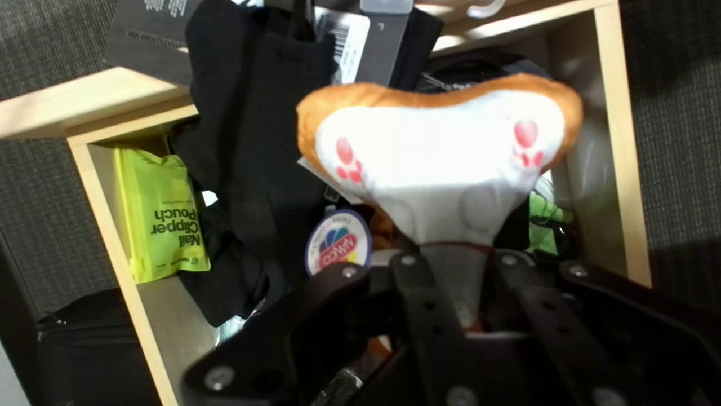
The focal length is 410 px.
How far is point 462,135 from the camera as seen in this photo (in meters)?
0.13

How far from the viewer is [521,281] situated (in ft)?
0.38

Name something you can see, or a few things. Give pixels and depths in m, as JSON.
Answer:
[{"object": "plush toy", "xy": [439, 151], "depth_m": 0.131}, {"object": "yellow pouch", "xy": [164, 219], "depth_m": 0.295}, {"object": "open light-wood drawer", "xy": [619, 146], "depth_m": 0.221}]

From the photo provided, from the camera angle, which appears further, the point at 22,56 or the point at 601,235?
the point at 22,56

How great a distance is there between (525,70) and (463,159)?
166 millimetres

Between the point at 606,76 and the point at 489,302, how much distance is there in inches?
5.96

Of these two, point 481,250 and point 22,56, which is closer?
point 481,250

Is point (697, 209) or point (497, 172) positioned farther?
point (697, 209)

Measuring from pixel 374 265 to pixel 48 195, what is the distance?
109.8cm

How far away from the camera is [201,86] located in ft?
0.64

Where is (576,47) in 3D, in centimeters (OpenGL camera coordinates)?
(12.2, 9.0, -23.5)

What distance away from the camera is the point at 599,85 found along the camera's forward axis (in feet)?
0.72

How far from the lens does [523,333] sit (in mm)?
101

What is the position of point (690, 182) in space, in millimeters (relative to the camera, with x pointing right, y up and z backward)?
(648, 44, -815)

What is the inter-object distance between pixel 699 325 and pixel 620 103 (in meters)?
0.15

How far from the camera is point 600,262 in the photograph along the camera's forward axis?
0.857ft

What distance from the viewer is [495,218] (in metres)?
0.13

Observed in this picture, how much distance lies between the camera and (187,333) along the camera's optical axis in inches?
12.70
